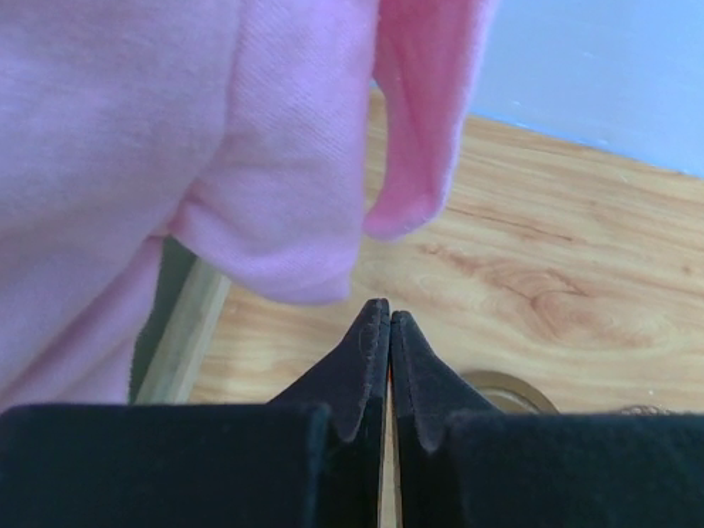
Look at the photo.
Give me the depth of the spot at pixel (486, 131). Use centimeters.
Roughly 43.6 centimeters.
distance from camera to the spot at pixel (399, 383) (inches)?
3.6 inches, roughly.
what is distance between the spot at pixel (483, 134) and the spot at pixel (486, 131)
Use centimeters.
It comes to 0.5 centimeters.
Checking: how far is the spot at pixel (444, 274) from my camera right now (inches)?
Roughly 14.8 inches.
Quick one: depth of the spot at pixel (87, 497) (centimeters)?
The depth is 3.2 centimeters.
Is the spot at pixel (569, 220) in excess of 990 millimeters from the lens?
No
